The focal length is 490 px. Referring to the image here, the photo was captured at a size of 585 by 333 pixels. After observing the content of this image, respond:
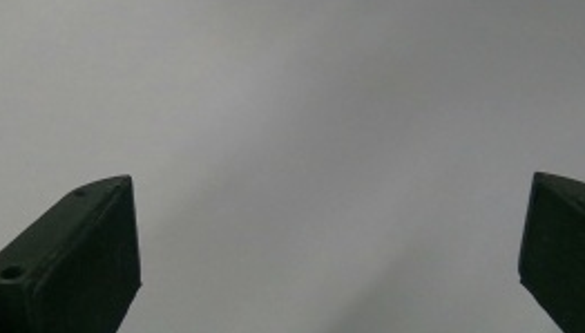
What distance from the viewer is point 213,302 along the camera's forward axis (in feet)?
0.56

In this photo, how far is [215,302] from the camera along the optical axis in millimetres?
171

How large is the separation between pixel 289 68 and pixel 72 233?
16.2 cm

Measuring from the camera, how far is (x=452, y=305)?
0.15 metres

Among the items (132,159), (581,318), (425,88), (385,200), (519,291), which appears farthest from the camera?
(132,159)

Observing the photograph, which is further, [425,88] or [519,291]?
[425,88]

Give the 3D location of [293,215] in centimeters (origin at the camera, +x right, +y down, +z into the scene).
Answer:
(0.0, 1.8, 18.2)

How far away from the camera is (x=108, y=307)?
8.5cm

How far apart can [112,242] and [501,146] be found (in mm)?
140

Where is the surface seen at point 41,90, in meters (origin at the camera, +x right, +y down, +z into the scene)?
(-0.140, -0.042, 0.266)

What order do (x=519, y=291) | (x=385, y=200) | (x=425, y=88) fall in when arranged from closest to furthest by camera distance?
1. (x=519, y=291)
2. (x=385, y=200)
3. (x=425, y=88)

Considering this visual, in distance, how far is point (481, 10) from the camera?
0.697 ft

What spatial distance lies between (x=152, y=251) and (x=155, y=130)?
0.204 ft

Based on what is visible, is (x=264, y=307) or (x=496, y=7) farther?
(x=496, y=7)

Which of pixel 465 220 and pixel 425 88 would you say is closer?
pixel 465 220

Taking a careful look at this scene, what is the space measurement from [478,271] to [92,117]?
191mm

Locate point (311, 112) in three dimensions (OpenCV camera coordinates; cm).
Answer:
(0.8, -2.3, 20.6)

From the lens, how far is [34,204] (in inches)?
8.69

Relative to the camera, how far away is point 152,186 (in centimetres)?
20.7

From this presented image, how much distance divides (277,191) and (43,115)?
146mm

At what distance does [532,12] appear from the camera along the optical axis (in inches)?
8.03

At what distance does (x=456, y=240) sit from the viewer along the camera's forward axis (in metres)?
0.16

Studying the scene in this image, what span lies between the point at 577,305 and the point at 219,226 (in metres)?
0.13
